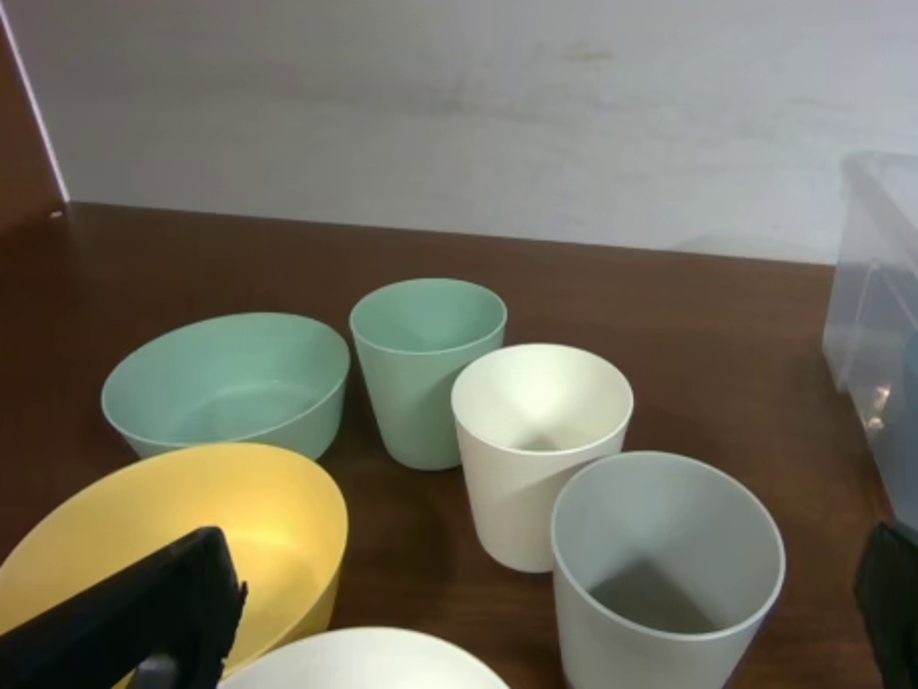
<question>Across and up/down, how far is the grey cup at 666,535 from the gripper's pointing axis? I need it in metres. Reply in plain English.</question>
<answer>The alignment correction needed for the grey cup at 666,535 in gripper coordinates is 0.045 metres right and 0.116 metres down.</answer>
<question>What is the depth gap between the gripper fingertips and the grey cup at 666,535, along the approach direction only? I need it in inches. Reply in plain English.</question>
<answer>The along-axis distance from the fingertips to the grey cup at 666,535 works out to 5.0 inches.</answer>
